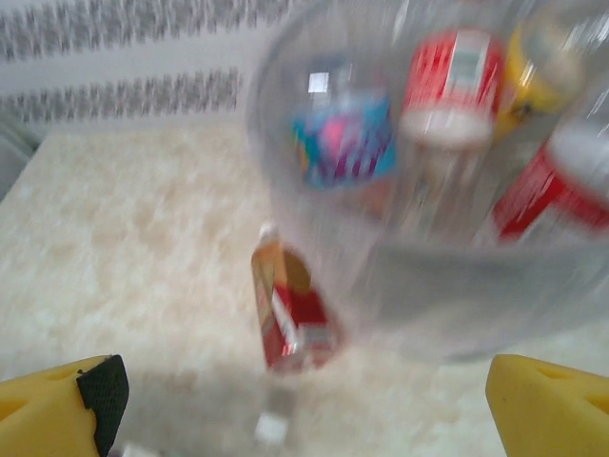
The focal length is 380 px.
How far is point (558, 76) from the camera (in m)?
0.28
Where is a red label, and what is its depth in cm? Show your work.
Position in the image: (458, 66)
Opposite edges: (411, 67), (502, 73)
Size in pixels = √((502 − 411)² + (73 − 67)²) = 91 px
Actual size ≈ 5.6 cm
Distance from the camera = focal length × actual size ÷ size in pixels = 380 × 5.6 ÷ 91 = 23.4 cm
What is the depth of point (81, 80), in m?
0.64
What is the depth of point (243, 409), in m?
0.41
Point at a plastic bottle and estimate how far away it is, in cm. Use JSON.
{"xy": [557, 204], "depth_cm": 18.1}
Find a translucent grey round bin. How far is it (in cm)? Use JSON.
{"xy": [417, 299], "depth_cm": 15.3}
